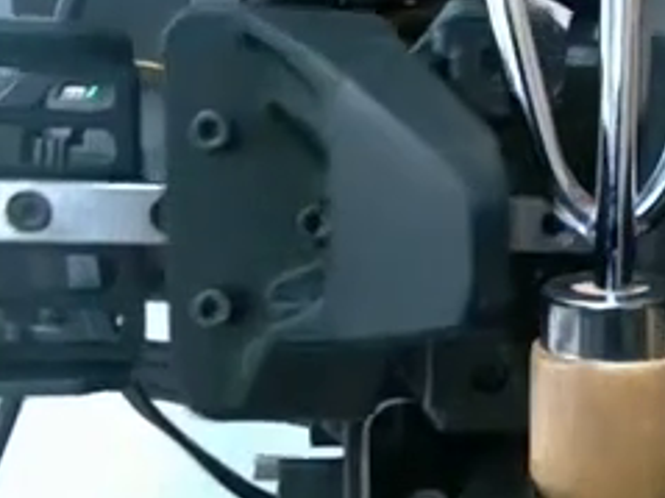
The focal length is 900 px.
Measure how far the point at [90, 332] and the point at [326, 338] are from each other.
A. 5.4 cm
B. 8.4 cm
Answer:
A
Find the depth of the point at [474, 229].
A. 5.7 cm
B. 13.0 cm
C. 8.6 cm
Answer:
C
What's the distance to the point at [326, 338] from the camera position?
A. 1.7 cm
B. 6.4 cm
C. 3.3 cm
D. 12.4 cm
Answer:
D
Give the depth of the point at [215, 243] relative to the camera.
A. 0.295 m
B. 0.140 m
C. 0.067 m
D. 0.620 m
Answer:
B
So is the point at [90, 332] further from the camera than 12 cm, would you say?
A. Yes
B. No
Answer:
A
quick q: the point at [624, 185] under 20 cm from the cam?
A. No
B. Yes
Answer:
B
